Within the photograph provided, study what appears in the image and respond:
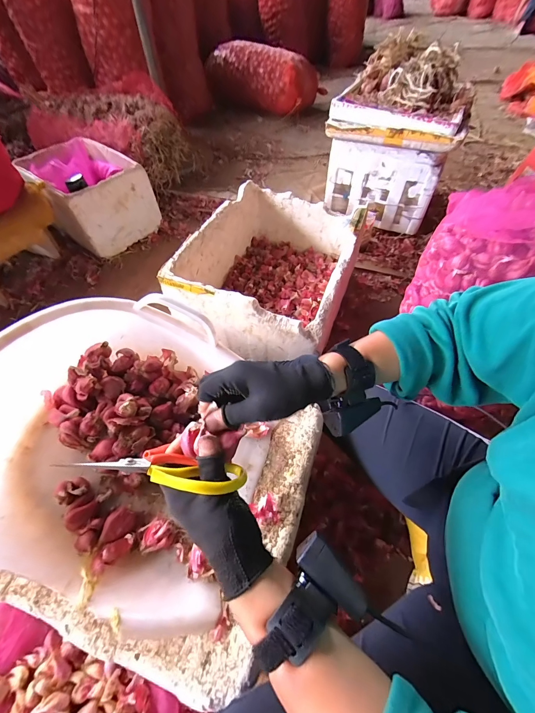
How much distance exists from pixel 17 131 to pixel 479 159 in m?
2.448

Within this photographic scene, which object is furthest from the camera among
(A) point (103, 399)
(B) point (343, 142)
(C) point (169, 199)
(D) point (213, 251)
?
(C) point (169, 199)

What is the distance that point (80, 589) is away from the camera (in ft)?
1.153

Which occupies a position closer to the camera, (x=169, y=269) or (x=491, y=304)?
(x=491, y=304)

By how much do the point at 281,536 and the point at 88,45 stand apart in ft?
7.325

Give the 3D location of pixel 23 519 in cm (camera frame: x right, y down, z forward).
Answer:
(-34.5, 23.1, 42.7)

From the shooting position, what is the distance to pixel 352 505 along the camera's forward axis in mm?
672

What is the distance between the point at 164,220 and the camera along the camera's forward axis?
1337mm

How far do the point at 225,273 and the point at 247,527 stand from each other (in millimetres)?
908

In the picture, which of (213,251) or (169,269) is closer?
(169,269)

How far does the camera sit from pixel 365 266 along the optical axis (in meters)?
1.206

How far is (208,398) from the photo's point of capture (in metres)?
0.313

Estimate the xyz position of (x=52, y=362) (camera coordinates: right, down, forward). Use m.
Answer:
(-0.593, 0.016, 0.834)

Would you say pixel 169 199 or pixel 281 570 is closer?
pixel 281 570

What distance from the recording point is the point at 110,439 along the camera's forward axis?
0.473m

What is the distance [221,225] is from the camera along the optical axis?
94.0 cm

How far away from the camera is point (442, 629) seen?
13.21 inches

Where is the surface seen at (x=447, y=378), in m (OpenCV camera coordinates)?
(0.224, 0.027, 0.375)

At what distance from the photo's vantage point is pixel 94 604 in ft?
1.125

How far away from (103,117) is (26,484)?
1.552 metres

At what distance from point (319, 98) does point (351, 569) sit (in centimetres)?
279.0

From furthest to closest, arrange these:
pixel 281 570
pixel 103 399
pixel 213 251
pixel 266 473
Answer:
pixel 213 251
pixel 103 399
pixel 266 473
pixel 281 570

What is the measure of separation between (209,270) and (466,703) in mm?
962
